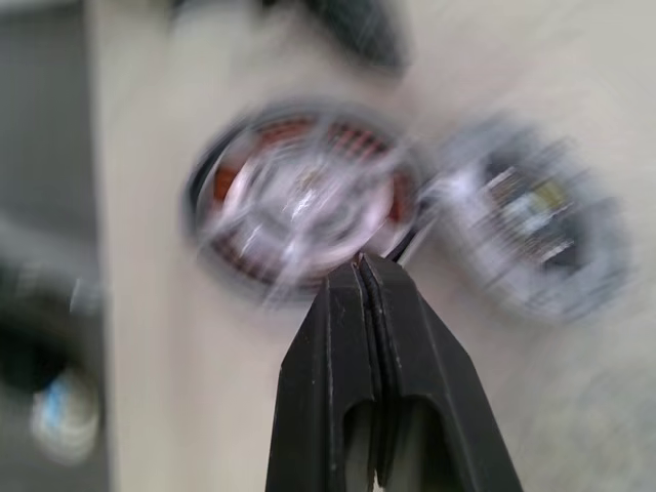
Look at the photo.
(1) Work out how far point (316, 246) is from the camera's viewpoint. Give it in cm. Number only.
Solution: 15.7
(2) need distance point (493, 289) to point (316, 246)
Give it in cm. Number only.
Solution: 7.0
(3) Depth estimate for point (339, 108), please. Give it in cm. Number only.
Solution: 19.4
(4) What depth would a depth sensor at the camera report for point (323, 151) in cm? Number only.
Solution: 17.0
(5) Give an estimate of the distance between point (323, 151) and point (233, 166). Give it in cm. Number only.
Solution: 3.8
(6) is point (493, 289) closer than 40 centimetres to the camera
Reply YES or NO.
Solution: YES
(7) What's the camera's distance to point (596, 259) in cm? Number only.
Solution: 15.2
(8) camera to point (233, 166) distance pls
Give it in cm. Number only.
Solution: 16.4
